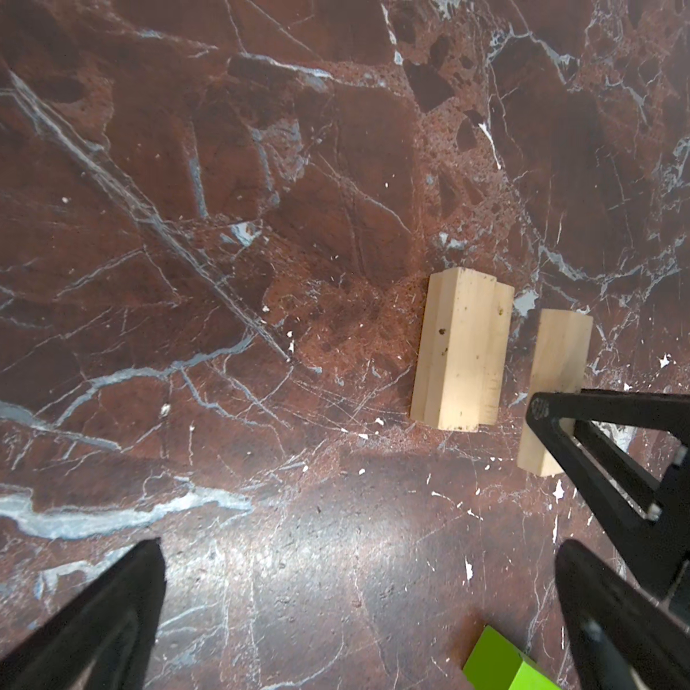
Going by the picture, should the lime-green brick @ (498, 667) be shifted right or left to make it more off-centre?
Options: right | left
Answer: right
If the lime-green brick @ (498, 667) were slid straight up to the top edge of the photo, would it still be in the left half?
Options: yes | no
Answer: no
